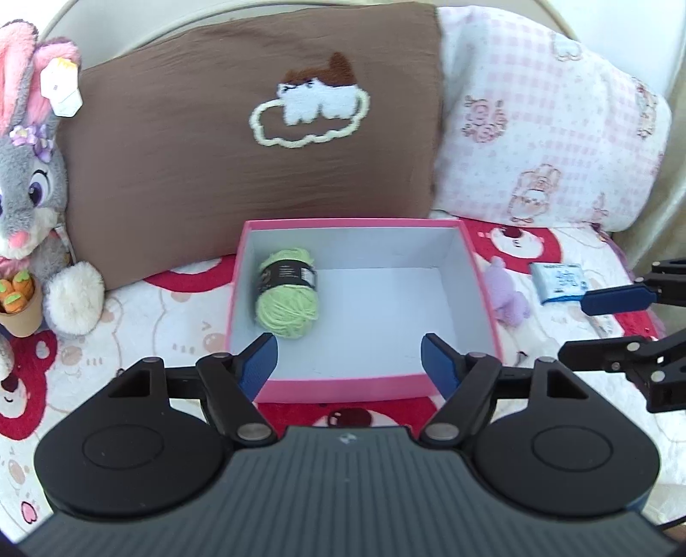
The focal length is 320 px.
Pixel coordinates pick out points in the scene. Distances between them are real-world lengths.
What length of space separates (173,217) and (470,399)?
0.437 meters

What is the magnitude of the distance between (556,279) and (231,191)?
53.7 cm

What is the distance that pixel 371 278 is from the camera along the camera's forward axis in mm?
474

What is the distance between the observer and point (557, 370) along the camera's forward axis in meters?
0.078

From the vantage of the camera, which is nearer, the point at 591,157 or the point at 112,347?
the point at 112,347

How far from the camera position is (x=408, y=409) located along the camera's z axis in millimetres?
362

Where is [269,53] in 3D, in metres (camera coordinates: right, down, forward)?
(-0.099, -0.277, 0.346)

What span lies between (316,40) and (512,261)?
0.466 meters

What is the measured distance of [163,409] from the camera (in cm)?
6.2

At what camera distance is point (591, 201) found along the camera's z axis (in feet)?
1.718

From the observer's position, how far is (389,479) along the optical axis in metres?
0.047

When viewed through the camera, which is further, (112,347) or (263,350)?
(112,347)

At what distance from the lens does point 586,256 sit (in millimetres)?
521

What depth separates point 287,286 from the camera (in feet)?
1.229

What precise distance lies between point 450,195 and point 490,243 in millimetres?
113

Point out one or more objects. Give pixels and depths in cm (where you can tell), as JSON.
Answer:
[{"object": "purple plush toy", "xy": [508, 296], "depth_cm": 42.6}, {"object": "brown pillow", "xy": [253, 124], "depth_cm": 36.9}, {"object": "bear-print bedspread", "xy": [142, 326], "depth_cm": 40.2}, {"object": "blue tissue packet", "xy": [558, 282], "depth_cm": 46.4}, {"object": "pink checked pillow", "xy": [552, 128], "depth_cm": 42.2}, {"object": "grey rabbit plush", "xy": [29, 188]}]

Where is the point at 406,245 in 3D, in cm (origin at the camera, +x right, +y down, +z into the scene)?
(8.5, -2.7, 44.1)

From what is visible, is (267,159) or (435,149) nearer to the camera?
(267,159)
